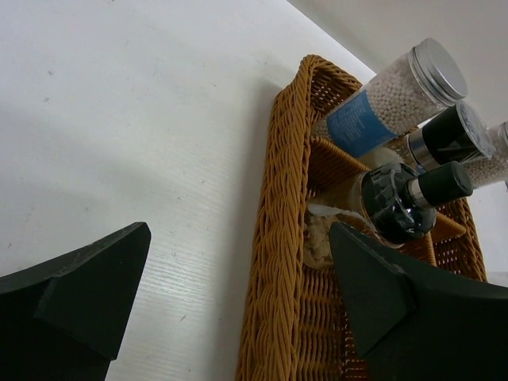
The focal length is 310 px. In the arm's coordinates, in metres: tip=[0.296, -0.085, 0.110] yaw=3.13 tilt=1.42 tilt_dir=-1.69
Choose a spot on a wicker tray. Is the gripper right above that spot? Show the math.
Wicker tray: pixel (294, 329)
Where the gripper would land: (165, 273)
Error right in the image ~ 0.065 m
Error up in the image ~ -0.039 m
Image right, in the arm's axes = (cos(yaw), sin(yaw)) = (cos(3.13), sin(3.13)) = (-1.000, 0.012)
Image up, in the arm's axes = (-sin(yaw), cos(yaw)) = (-0.012, -1.000)
Move = error right * image right + error up * image up = 0.065 * (-1.000, 0.012) + (-0.039) * (-0.012, -1.000) = (-0.065, 0.040) m
New position = tip + move = (0.296, -0.085) + (-0.065, 0.040) = (0.231, -0.045) m
Distance to move = sqrt((-0.065)**2 + 0.040**2) = 0.076 m
Lined up (within 0.02 m)? 0.076 >= 0.02, so no
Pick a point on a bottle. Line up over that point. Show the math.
Bottle: pixel (424, 82)
Where the gripper would land: (165, 273)
Error right in the image ~ 0.135 m
Error up in the image ~ 0.134 m
Image right, in the arm's axes = (cos(yaw), sin(yaw)) = (cos(3.13), sin(3.13)) = (-1.000, 0.012)
Image up, in the arm's axes = (-sin(yaw), cos(yaw)) = (-0.012, -1.000)
Move = error right * image right + error up * image up = 0.135 * (-1.000, 0.012) + 0.134 * (-0.012, -1.000) = (-0.137, -0.132) m
New position = tip + move = (0.296, -0.085) + (-0.137, -0.132) = (0.159, -0.217) m
Distance to move = sqrt((-0.137)**2 + (-0.132)**2) = 0.190 m
Already lined up (within 0.02 m)? 0.190 >= 0.02, so no
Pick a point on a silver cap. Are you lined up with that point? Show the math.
Silver cap: pixel (438, 71)
Where the gripper would land: (165, 273)
Error right in the image ~ 0.136 m
Error up in the image ~ 0.137 m
Image right, in the arm's axes = (cos(yaw), sin(yaw)) = (cos(3.13), sin(3.13)) = (-1.000, 0.012)
Image up, in the arm's axes = (-sin(yaw), cos(yaw)) = (-0.012, -1.000)
Move = error right * image right + error up * image up = 0.136 * (-1.000, 0.012) + 0.137 * (-0.012, -1.000) = (-0.138, -0.135) m
New position = tip + move = (0.296, -0.085) + (-0.138, -0.135) = (0.158, -0.220) m
Distance to move = sqrt((-0.138)**2 + (-0.135)**2) = 0.193 m
Lined up (within 0.02 m)? 0.193 >= 0.02, so no
